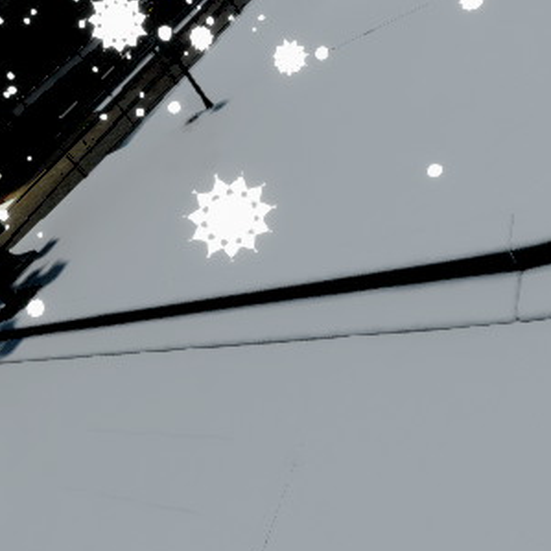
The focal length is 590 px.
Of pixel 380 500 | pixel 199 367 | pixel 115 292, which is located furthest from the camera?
pixel 115 292

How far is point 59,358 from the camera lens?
6978 mm

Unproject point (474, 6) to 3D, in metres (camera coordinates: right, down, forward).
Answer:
(0.79, -1.10, 2.45)

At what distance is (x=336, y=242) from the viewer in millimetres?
5080

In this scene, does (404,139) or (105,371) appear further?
(105,371)

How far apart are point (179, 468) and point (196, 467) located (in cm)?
19

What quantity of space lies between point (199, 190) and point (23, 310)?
3.10m

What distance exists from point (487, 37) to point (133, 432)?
536 centimetres

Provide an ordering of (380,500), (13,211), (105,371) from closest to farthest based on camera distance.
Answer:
(380,500), (105,371), (13,211)

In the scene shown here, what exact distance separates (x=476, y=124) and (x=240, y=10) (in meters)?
14.4

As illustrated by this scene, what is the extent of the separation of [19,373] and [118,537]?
3825 mm

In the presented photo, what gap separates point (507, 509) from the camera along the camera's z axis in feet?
10.1

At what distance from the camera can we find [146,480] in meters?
4.59

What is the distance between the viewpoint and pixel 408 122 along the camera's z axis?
5962 mm

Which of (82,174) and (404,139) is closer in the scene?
(404,139)

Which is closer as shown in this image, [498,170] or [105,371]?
[498,170]

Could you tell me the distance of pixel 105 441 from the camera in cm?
524

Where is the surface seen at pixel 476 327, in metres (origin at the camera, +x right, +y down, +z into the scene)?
(1.25, 0.31, 4.00)

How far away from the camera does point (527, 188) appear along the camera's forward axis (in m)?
4.28

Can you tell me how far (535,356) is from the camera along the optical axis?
11.9 ft

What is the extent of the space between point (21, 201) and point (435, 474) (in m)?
13.1

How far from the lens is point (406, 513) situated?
334 cm

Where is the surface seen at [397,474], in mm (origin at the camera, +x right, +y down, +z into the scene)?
(658, 1110, 3534)
